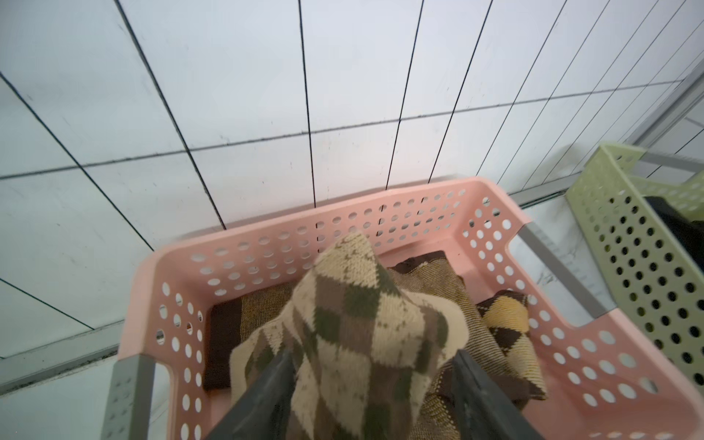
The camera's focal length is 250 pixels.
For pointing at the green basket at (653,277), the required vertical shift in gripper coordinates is down.
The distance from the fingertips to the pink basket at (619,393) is 0.201 metres.
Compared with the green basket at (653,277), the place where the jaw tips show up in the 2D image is lower.
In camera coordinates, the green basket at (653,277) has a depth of 0.237 metres.
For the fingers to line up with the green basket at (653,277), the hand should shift 0.279 metres to the right.
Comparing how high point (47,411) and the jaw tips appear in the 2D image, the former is lower.
